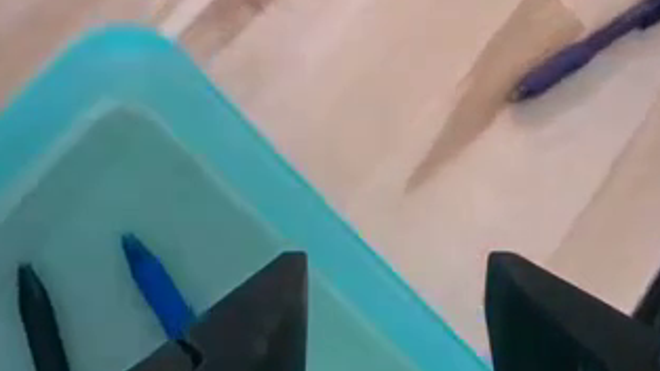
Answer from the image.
the depth at the black pen at <41, 336>?
A) 23 centimetres
B) 49 centimetres
C) 11 centimetres
A
Which one is less deep in the scene, the spot at <604, 13> or the blue pen at <157, 289>?
A) the spot at <604, 13>
B) the blue pen at <157, 289>
B
i need the depth for the spot at <534, 279>
A) 9 centimetres
B) 19 centimetres
C) 37 centimetres
A
is the spot at <370, 228> further away than 12 centimetres from cam
A) No
B) Yes
B
Please report the distance between the lens and the spot at <342, 9>.
A) 13 centimetres
B) 57 centimetres
C) 27 centimetres
C
How far back from the lens is the spot at <549, 13>?
A) 104 centimetres
B) 30 centimetres
C) 193 centimetres
D) 56 centimetres
B
Between the black pen at <41, 336> and the blue pen at <157, 289>, how far is it?
A) 4 centimetres
B) 7 centimetres
C) 2 centimetres
A
